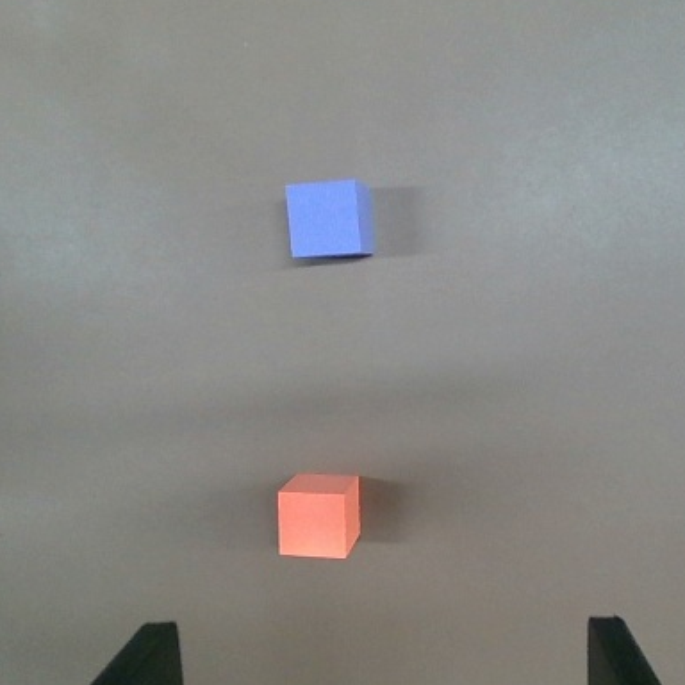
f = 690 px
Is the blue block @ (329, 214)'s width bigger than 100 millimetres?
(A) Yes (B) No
(B) No
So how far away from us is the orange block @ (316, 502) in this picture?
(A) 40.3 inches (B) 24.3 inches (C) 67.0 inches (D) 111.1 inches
(B) 24.3 inches
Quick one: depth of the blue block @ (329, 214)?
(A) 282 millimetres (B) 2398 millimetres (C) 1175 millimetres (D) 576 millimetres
(D) 576 millimetres
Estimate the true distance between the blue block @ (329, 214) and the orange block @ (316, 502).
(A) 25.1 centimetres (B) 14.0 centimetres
(A) 25.1 centimetres
